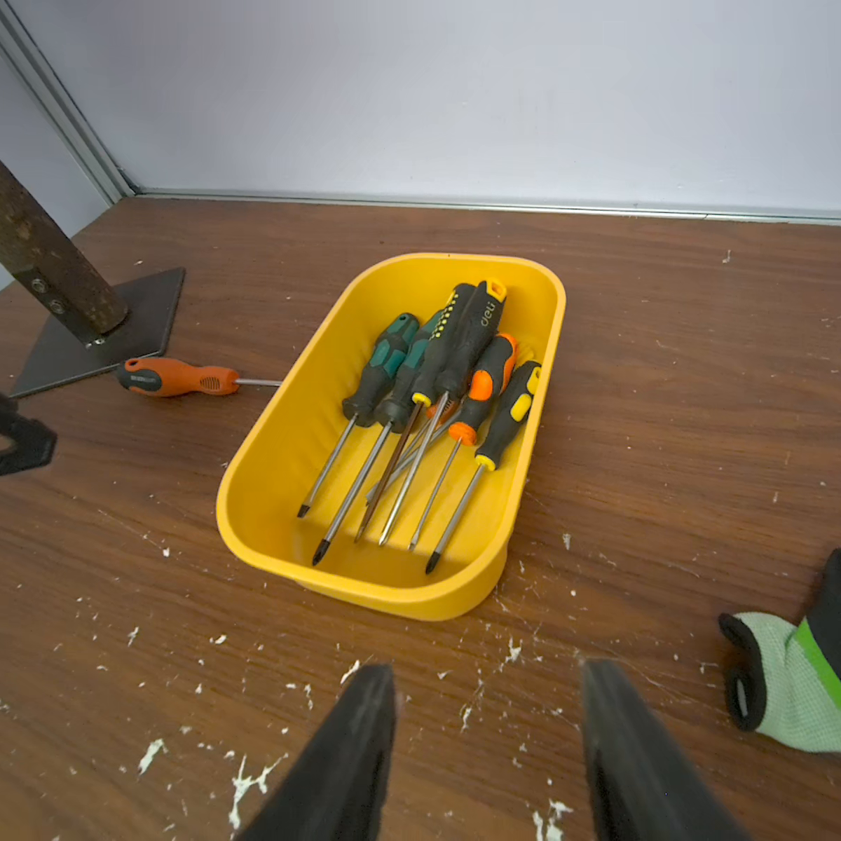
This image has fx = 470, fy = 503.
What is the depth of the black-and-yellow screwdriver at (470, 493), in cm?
30.5
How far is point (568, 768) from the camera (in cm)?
22.0
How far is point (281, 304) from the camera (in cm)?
50.0
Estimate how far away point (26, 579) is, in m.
0.34
